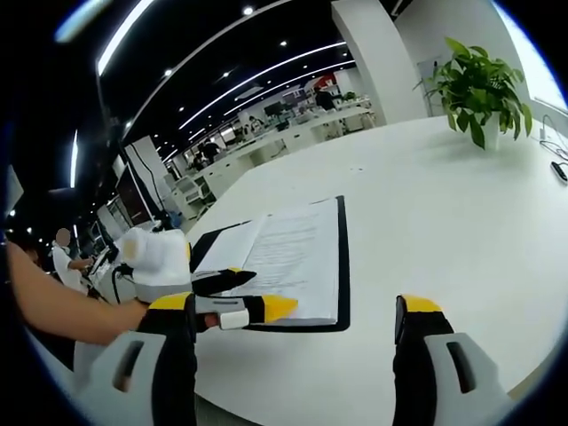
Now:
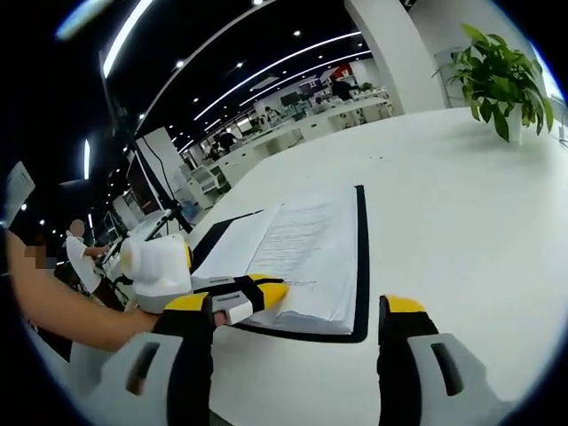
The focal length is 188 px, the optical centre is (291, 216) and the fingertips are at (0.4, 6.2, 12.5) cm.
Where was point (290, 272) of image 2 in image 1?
[279, 275]
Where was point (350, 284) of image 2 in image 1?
[333, 282]
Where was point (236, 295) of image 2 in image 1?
[234, 301]
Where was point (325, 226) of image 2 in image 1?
[310, 234]
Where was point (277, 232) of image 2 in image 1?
[265, 240]
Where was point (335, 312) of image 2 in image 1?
[321, 306]
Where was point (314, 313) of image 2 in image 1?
[303, 308]
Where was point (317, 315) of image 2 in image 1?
[306, 309]
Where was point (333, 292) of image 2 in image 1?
[318, 290]
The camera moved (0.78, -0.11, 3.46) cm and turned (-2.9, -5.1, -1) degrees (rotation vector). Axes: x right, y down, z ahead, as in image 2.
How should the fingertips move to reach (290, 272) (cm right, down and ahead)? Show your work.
Match in image 1: (279, 275)
Lens distortion: small
With the camera's turn undone = (279, 275) rotated by (2.9, 5.1, 1) degrees = (295, 265)
Parallax in y = 265 − 272 = -7 px, too small to triangulate
Depth by eye ≈ 26.3 cm
Right of the camera ≈ -0.1 cm
Down from the camera ≈ 8.1 cm
Offset = (right, down, depth) − fingertips = (-0.1, 8.1, 26.3) − (0.4, 6.2, 12.5) = (-0.5, 1.9, 13.8) cm
Is that point where the fingertips would close? no
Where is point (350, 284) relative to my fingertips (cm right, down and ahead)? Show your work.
Match in image 1: (333, 282)
Lens distortion: too large to triangulate
Depth by eye ≈ 20.4 cm
Right of the camera ≈ 6.9 cm
Down from the camera ≈ 8.0 cm
Offset = (right, down, depth) − fingertips = (6.9, 8.0, 20.4) − (0.4, 6.2, 12.5) = (6.5, 1.8, 7.9) cm
Is that point where the fingertips would close? no
